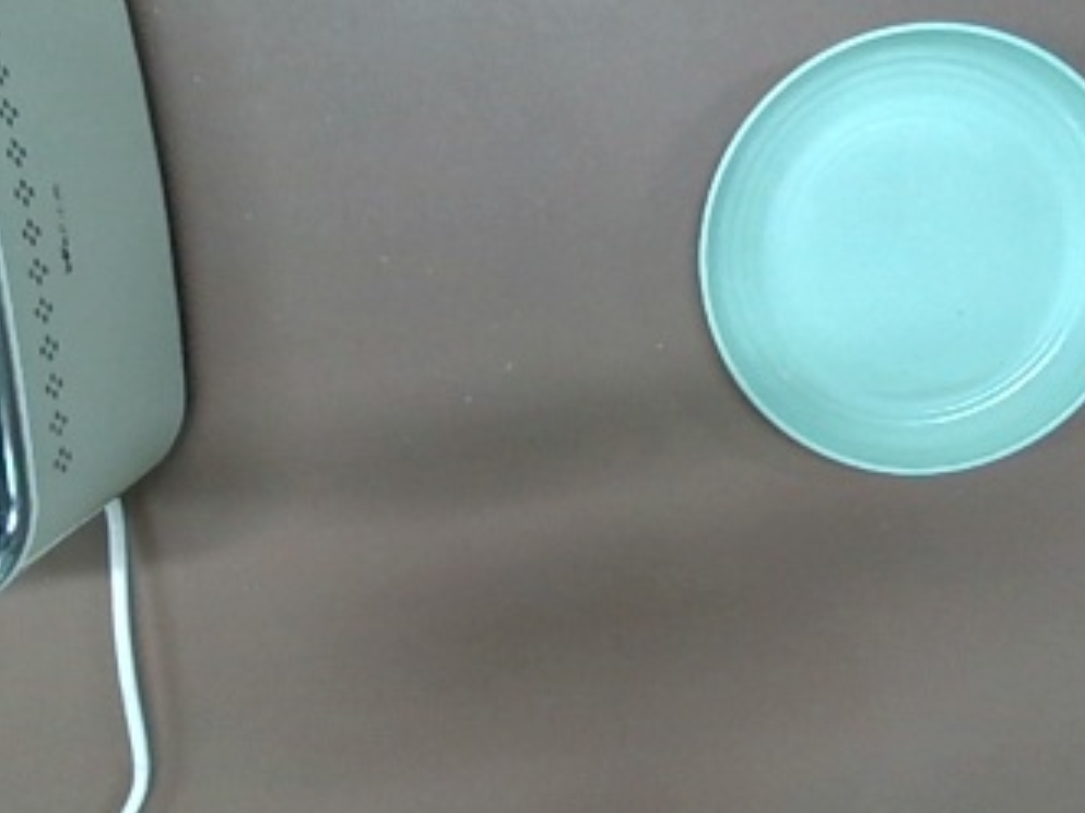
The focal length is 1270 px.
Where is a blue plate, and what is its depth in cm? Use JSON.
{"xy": [926, 224], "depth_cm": 57.2}
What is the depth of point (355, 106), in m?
0.561
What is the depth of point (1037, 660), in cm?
62.2
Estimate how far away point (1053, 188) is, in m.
0.568
